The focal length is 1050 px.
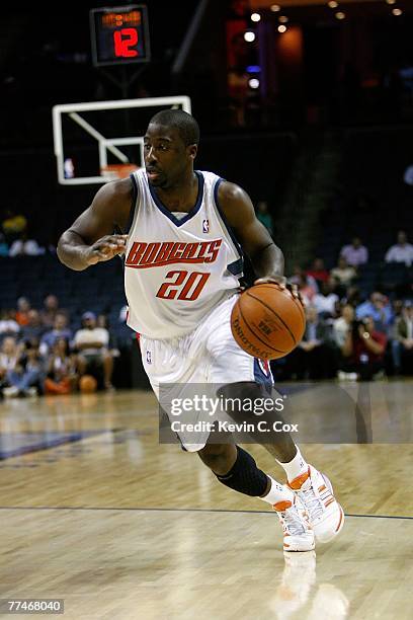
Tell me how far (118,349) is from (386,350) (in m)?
3.98

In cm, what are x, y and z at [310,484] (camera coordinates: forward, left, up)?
(465, -46, -77)

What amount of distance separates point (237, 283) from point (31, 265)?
14.5 m

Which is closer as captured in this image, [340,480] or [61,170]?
[340,480]

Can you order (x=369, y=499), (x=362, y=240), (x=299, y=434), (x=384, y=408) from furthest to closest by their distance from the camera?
(x=362, y=240) → (x=384, y=408) → (x=299, y=434) → (x=369, y=499)

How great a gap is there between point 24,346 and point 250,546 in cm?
1162

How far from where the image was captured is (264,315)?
4.07 m

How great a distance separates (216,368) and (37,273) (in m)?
14.5

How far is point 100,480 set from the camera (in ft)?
22.8

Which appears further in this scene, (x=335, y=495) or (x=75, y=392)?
(x=75, y=392)

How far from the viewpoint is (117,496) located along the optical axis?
20.5ft

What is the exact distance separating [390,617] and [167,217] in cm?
192

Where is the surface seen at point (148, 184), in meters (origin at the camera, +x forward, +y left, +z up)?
(4.55, 0.25, 0.54)

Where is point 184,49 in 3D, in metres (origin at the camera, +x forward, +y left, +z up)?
(21.52, 0.45, 5.33)

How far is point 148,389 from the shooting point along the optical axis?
15.5 metres

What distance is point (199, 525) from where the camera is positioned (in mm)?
5250

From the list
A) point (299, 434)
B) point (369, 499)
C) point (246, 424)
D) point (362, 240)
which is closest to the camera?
point (246, 424)

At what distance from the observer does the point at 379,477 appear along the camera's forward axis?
662cm

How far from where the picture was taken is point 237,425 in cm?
448

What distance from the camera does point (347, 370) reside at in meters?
14.1

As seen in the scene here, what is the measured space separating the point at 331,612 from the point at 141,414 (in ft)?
26.6

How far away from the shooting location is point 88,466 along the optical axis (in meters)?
7.70
